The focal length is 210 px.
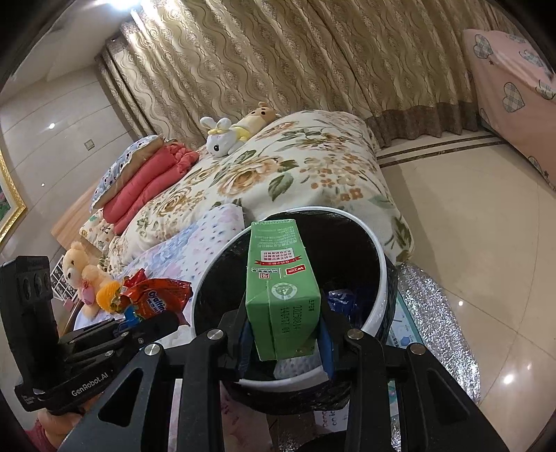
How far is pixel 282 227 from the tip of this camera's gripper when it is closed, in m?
0.05

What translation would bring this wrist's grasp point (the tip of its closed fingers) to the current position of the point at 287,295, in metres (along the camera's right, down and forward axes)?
(0.001, -0.013, -0.042)

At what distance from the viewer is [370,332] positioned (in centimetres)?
12.8

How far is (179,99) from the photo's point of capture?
4.244ft

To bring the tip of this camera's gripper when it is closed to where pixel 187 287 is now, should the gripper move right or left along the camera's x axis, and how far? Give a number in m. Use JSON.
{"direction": "left", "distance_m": 0.087}

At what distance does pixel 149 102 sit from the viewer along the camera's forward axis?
129.8cm

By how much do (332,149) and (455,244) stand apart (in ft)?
1.92

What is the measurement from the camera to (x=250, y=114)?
2.762 feet

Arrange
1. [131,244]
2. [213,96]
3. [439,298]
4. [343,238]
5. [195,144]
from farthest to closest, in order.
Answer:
1. [195,144]
2. [213,96]
3. [131,244]
4. [439,298]
5. [343,238]

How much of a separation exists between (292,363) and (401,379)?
0.17m

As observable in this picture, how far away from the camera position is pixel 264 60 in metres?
1.04

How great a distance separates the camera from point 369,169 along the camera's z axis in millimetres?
477

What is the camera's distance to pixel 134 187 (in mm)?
865

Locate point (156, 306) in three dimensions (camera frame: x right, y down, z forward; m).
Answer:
(-0.102, 0.055, 0.146)

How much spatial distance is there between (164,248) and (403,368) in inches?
21.73

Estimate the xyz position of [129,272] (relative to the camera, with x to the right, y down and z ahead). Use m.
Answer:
(-0.461, 0.101, 0.518)

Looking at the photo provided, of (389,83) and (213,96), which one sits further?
(213,96)

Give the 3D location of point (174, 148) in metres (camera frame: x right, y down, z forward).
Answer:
(-0.590, -0.493, 0.992)

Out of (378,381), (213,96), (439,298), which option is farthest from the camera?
(213,96)

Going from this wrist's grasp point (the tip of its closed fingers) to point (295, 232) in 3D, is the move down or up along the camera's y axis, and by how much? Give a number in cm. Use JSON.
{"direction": "up", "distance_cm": 4.0}

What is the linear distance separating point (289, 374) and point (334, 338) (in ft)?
0.53

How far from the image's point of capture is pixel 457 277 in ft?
1.71

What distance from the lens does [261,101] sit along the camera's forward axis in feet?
4.25

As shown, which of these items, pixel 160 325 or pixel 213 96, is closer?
pixel 160 325

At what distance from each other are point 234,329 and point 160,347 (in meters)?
0.03

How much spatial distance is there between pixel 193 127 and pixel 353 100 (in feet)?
4.07

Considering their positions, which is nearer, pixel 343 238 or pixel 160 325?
pixel 160 325
